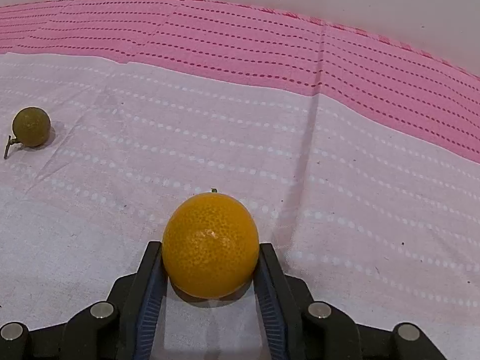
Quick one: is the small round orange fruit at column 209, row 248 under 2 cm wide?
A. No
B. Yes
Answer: A.
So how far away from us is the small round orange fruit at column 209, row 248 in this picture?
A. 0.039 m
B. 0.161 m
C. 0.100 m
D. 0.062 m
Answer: C.
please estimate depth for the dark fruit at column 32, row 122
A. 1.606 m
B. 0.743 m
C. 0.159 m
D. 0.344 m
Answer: C.
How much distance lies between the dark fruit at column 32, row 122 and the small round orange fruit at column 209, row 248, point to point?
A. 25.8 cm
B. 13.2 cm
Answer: B.
